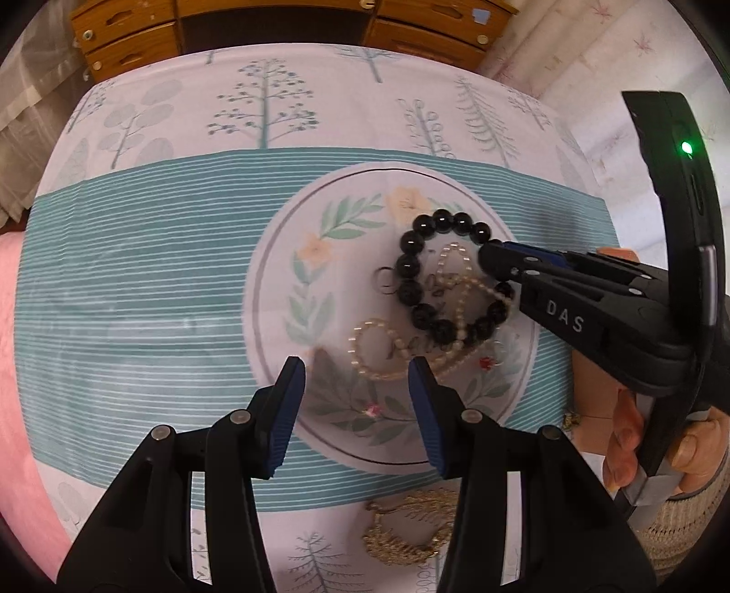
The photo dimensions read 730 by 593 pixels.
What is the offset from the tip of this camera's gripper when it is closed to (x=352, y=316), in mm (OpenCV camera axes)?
(-2, -19, 24)

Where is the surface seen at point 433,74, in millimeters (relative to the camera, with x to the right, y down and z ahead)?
(82, -230, 231)

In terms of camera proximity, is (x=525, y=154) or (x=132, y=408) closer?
(x=132, y=408)

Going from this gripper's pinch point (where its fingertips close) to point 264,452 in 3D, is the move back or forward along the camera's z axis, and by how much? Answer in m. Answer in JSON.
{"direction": "back", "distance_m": 0.067}

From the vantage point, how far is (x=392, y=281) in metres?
0.164

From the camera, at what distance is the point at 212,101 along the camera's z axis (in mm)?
168

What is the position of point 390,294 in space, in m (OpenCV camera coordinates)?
(0.019, 0.005, 0.162)

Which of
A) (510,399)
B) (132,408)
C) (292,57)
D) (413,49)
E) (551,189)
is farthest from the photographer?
(413,49)

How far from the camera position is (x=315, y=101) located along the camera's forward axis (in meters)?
0.186

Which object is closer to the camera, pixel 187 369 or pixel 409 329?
pixel 187 369

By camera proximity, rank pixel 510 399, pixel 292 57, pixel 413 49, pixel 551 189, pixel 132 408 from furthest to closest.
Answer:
pixel 413 49 → pixel 551 189 → pixel 292 57 → pixel 510 399 → pixel 132 408

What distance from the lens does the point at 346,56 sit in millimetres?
210

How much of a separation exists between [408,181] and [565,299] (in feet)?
0.448

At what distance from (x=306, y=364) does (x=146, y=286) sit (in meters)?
0.107

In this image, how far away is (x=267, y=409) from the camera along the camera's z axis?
79 millimetres

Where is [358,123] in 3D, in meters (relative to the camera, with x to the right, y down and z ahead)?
(0.001, -0.124, 0.188)

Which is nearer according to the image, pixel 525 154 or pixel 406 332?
pixel 406 332

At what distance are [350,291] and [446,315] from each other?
2.42 inches

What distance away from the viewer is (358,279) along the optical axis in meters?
0.160

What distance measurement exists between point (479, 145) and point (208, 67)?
10.55 inches

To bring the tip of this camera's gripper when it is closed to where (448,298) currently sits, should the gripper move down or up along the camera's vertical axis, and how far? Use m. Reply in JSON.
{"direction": "up", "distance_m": 0.028}

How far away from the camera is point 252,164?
16.3 centimetres

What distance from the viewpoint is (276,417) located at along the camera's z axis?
7.6 cm

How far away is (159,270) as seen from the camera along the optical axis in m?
0.135

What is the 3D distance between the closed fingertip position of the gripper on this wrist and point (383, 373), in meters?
0.028

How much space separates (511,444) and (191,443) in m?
0.092

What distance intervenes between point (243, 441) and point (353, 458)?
0.302 feet
